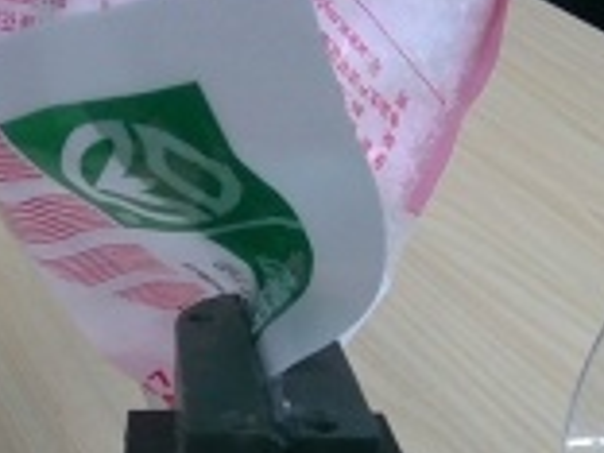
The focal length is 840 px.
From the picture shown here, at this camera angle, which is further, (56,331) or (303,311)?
(56,331)

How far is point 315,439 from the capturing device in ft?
0.262

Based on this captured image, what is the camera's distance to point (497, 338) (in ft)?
1.148

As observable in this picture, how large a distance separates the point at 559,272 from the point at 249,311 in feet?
1.006

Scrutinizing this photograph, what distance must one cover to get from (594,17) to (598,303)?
140.0cm

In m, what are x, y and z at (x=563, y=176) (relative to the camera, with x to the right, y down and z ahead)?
(0.128, -0.024, 0.451)

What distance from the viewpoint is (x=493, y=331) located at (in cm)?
35.2

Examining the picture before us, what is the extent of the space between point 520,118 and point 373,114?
0.388 meters

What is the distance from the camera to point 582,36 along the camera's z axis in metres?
0.587

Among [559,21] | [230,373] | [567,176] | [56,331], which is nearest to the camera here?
[230,373]

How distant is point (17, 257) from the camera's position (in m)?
0.340

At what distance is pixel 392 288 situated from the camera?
1.193 feet

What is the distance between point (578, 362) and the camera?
1.141ft

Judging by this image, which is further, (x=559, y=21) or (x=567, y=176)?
(x=559, y=21)

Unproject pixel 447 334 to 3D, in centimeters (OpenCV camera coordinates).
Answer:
(5.7, 4.4, 34.6)

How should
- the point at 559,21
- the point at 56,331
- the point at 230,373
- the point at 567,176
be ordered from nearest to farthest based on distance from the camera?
the point at 230,373 → the point at 56,331 → the point at 567,176 → the point at 559,21

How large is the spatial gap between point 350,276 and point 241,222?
13 mm

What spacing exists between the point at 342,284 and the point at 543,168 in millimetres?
380

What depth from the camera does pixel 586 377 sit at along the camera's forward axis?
162 mm

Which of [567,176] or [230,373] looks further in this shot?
[567,176]

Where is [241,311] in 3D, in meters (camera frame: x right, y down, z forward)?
(-0.008, 0.011, 0.107)

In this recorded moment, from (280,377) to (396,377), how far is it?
0.237 meters

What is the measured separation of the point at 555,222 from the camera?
0.419 meters
